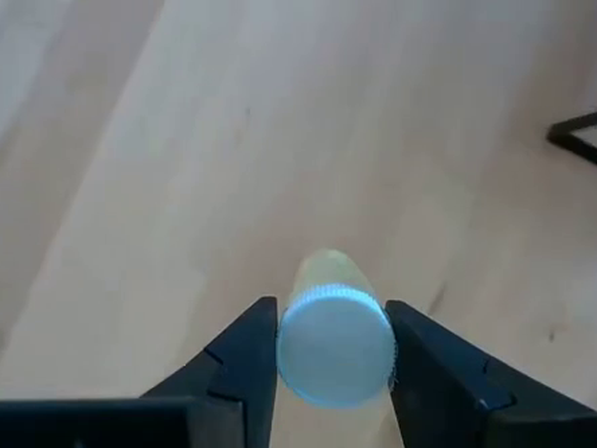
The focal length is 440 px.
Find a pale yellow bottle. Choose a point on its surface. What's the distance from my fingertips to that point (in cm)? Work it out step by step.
Where the fingertips would meet: at (337, 322), depth ≈ 11.0 cm
Pale yellow bottle: at (332, 335), depth ≈ 9.2 cm
Forward = object depth - fingertip depth = 9.2 - 11.0 = -1.8 cm
Right of the fingertips ≈ -0.3 cm
Down from the fingertips ≈ 0.0 cm
Distance = √(forward² + right² + down²) = √((-1.8)² + (-0.3)² + 0.0²) = 1.8 cm
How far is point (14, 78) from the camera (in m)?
0.260
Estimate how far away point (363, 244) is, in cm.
28.7
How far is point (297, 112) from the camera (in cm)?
28.1
